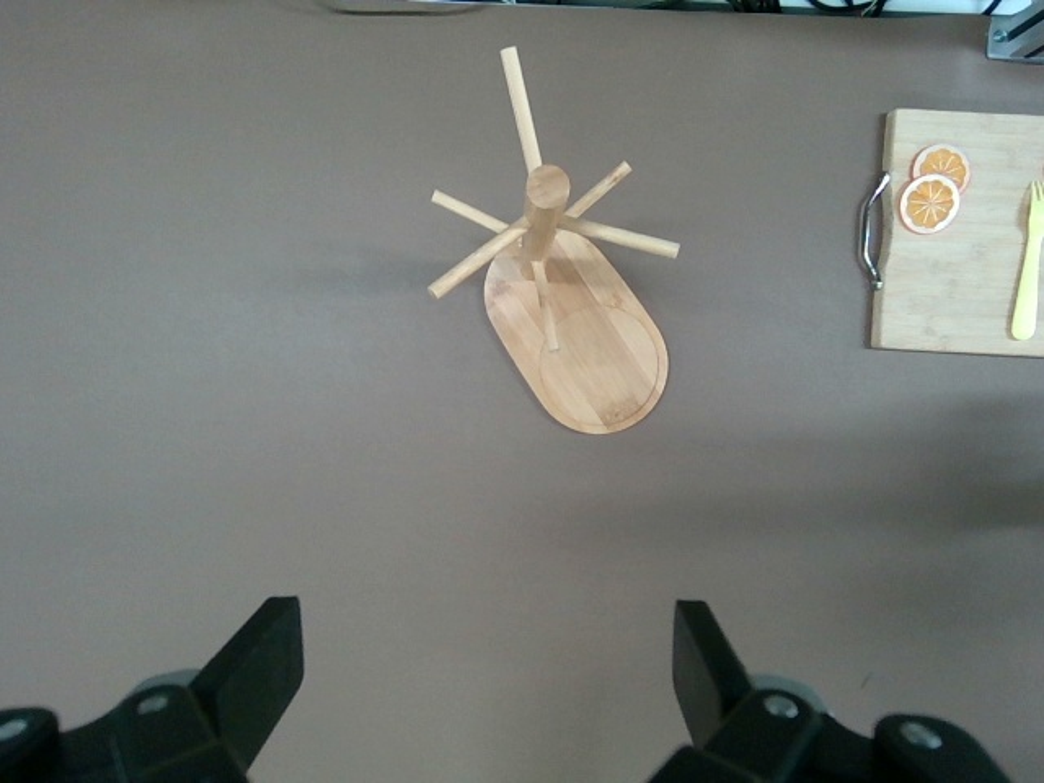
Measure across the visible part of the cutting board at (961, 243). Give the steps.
Actual span ≈ 23.7 cm
Edges: (957, 351), (968, 113)
Apparent span = √((968 − 957)² + (351 − 113)²) = 238 px
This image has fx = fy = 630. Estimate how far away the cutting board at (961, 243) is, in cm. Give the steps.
Depth = focal length × actual span ÷ apparent span = 630 × 23.7 ÷ 238 = 62.7 cm
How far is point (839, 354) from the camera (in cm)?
64.7
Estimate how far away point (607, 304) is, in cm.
62.7
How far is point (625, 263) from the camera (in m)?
0.636
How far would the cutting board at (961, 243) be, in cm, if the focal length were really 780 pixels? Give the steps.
Depth = focal length × actual span ÷ apparent span = 780 × 23.7 ÷ 238 = 77.7 cm
